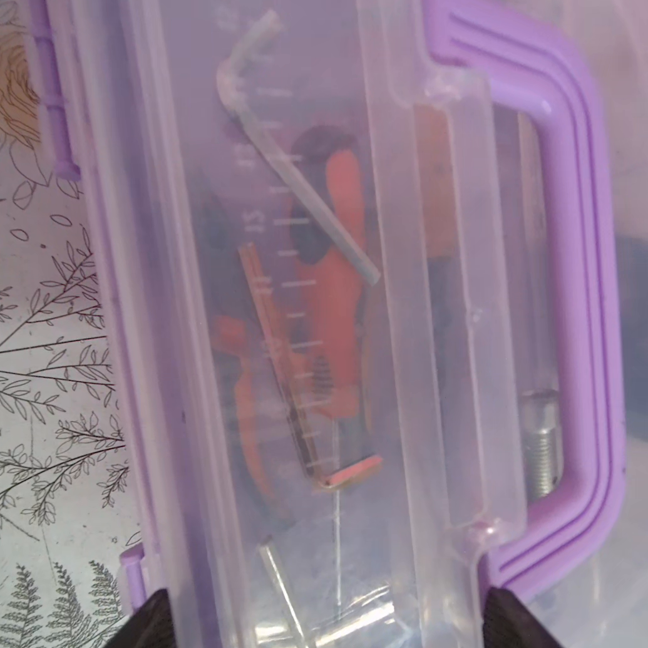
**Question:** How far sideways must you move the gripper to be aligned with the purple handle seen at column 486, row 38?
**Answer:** 34 mm to the right

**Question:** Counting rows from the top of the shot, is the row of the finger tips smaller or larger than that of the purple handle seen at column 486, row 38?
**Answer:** larger

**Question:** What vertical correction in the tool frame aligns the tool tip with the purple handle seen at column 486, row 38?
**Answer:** 107 mm up

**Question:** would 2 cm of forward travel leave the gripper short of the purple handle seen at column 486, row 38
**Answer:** yes

